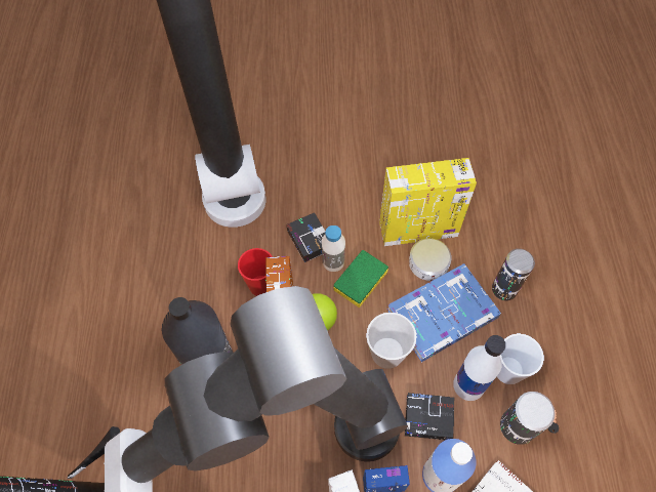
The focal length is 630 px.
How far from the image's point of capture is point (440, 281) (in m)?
1.262

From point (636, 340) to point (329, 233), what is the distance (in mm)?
642

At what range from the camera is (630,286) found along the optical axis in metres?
1.276

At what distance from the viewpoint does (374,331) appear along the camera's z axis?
118.0 centimetres

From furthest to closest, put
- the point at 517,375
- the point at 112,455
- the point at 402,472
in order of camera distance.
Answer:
the point at 517,375
the point at 402,472
the point at 112,455

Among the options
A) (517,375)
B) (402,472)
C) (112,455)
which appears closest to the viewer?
(112,455)

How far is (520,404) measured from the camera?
1044 mm

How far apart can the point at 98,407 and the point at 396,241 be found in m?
0.656

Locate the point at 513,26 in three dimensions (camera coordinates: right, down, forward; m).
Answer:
(0.486, -0.577, 1.634)

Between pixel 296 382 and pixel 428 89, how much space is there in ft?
3.652

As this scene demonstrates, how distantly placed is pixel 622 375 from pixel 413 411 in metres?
0.418

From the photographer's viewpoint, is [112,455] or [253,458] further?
[253,458]

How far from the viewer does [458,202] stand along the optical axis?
1.210 meters

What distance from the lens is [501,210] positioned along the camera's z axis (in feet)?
4.483

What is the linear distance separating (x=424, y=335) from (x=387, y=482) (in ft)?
0.975

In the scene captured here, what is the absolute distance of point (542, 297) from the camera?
4.157 feet

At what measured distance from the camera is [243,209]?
1333 millimetres

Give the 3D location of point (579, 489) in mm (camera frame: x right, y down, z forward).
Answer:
(444, 429, 1093)

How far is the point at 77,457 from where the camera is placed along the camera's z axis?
1133mm

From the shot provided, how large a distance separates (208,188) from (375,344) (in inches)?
17.62

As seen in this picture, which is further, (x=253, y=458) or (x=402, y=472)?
(x=253, y=458)

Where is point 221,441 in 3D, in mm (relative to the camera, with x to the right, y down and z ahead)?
(-108, 199, 646)
